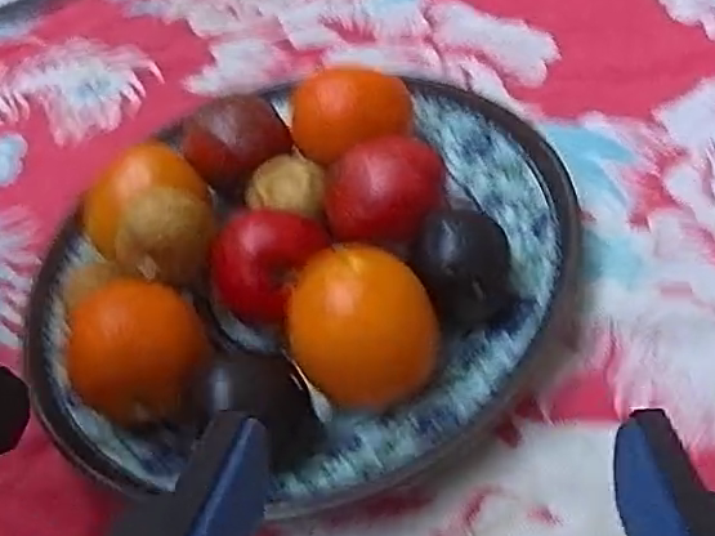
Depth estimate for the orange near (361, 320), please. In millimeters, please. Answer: 157 millimeters.
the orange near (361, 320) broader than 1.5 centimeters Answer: Yes.
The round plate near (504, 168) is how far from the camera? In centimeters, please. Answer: 21.5 centimeters.
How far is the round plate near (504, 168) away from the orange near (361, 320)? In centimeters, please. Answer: 7.5 centimeters.
